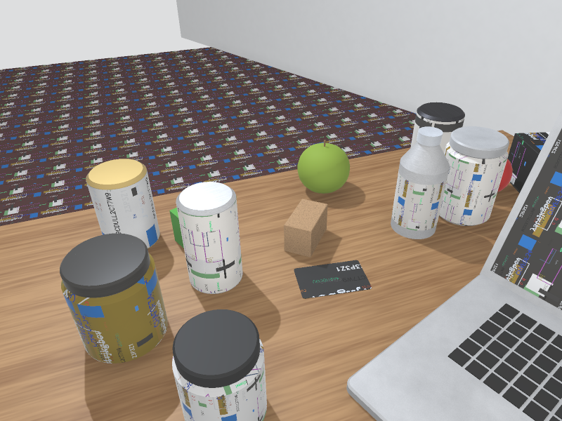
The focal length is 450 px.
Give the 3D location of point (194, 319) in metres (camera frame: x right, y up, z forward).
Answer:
(-0.072, -0.092, 0.380)

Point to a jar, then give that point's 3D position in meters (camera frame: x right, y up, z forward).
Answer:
[473, 174], at (0.253, 0.048, 0.593)

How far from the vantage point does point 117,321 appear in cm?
42.3

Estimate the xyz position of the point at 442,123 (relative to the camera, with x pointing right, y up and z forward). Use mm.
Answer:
(249, 133, 693)

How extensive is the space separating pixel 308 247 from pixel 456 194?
0.22 metres

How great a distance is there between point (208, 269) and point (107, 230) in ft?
0.53

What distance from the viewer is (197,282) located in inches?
20.95

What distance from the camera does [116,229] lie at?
22.61 inches

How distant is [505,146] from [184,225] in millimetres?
417

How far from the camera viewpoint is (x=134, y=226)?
1.899 ft

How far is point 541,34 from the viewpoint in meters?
2.45

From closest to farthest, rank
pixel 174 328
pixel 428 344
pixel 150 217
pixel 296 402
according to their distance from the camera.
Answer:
pixel 296 402 → pixel 428 344 → pixel 174 328 → pixel 150 217

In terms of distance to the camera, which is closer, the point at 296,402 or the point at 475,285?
the point at 296,402

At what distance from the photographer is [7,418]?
16.26 inches

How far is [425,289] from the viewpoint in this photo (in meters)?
0.54

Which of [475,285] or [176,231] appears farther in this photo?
[176,231]

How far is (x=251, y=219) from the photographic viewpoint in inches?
26.28

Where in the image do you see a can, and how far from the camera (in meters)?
(211, 236), 0.488 meters

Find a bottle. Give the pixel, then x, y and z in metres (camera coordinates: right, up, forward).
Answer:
[420,186], at (0.178, 0.031, 0.576)

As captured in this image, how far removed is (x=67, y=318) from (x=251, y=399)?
0.875ft
